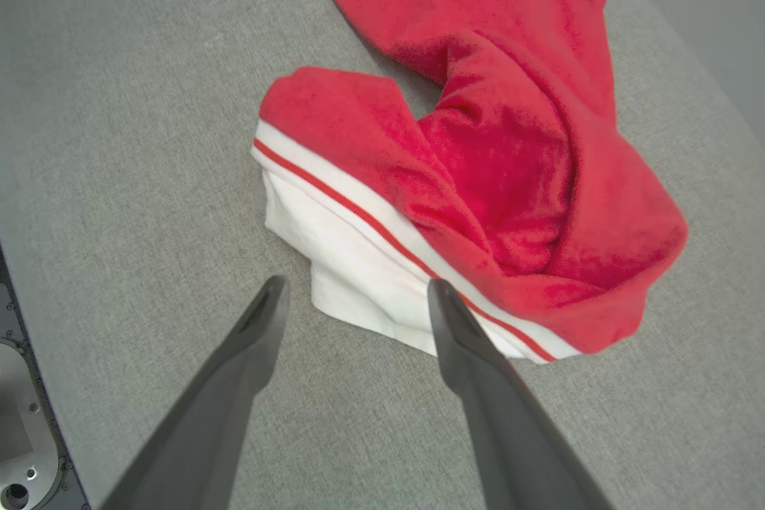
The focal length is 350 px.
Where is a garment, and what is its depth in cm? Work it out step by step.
Pixel: (497, 195)
Endpoints: (264, 180), (657, 180)
Size in pixels = 657 − 264 = 393 px
Actual size ≈ 15.2 cm
Distance = focal length × actual size / size in pixels = 350 × 15.2 / 393 = 13.5 cm
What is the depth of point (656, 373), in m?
0.17
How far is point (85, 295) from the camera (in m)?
0.18
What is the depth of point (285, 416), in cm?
16.2
